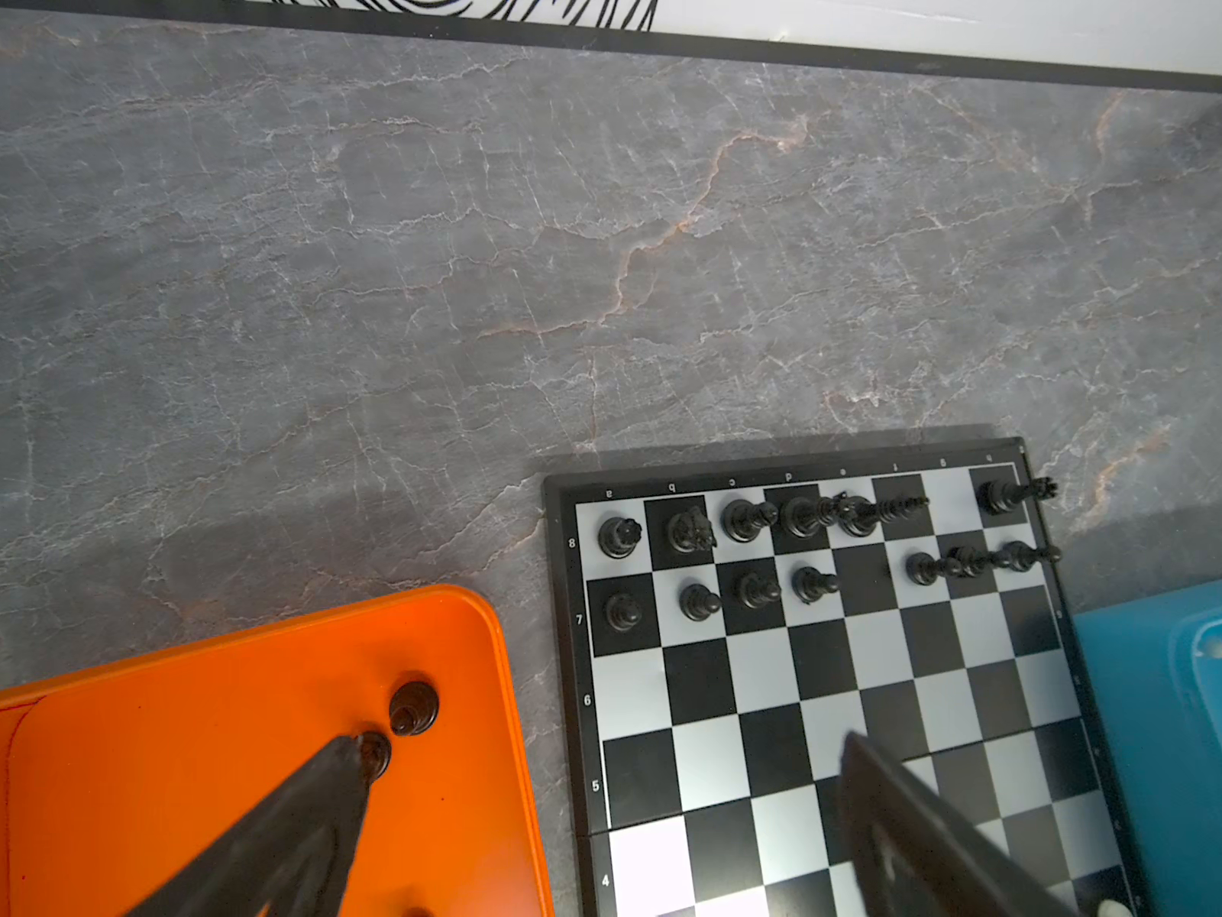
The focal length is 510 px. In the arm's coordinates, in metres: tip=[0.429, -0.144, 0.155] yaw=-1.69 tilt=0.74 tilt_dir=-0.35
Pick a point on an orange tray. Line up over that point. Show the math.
Orange tray: at (193, 755)
Where the gripper would land: (533, 671)
Offset right in the picture ≈ -0.132 m
Offset up in the picture ≈ -0.026 m
Picture right, in the arm's axes = (cos(yaw), sin(yaw)) = (cos(-1.69), sin(-1.69)) = (-0.119, -0.993)
Picture up, in the arm's axes = (-sin(yaw), cos(yaw)) = (0.993, -0.119)
Move = offset right × picture right + offset up × picture up = -0.132 × (-0.119, -0.993) + (-0.026) × (0.993, -0.119) = (-0.010, 0.134) m
Target = tip + move = (0.429, -0.144) + (-0.010, 0.134) = (0.419, -0.010) m
Length of the move = √((-0.010)² + 0.134²) = 0.134 m
Already lined up (within 0.02 m)? 0.134 ≥ 0.02, so no
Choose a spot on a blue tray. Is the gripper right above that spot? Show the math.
Blue tray: at (1146, 715)
Where the gripper would land: (533, 671)
Offset right in the picture ≈ 0.298 m
Offset up in the picture ≈ -0.024 m
Picture right, in the arm's axes = (cos(yaw), sin(yaw)) = (cos(-1.69), sin(-1.69)) = (-0.119, -0.993)
Picture up, in the arm's axes = (-sin(yaw), cos(yaw)) = (0.993, -0.119)
Move = offset right × picture right + offset up × picture up = 0.298 × (-0.119, -0.993) + (-0.024) × (0.993, -0.119) = (-0.059, -0.293) m
Target = tip + move = (0.429, -0.144) + (-0.059, -0.293) = (0.370, -0.437) m
Length of the move = √((-0.059)² + (-0.293)²) = 0.299 m
Lined up (within 0.02 m)? 0.299 ≥ 0.02, so no
